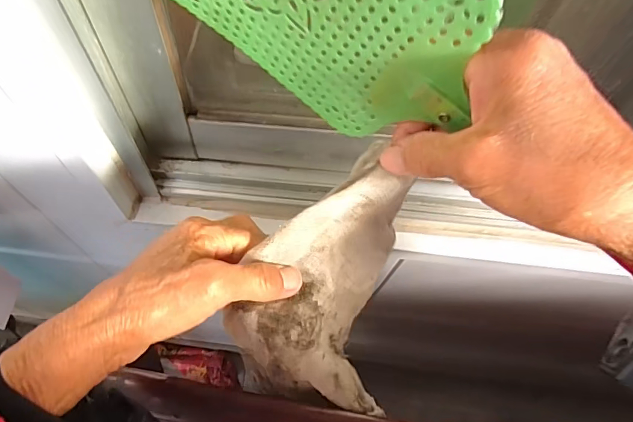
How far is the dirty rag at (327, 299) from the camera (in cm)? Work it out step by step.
Edge pixels: (377, 140), (343, 409)
Actual span ≈ 16.4 cm
Apparent span = sqrt((377 - 343)^2 + (409 - 140)^2) = 271 px
Focal length ≈ 430 px
Distance = focal length * actual span / apparent span = 430 * 16.4 / 271 = 26.0 cm
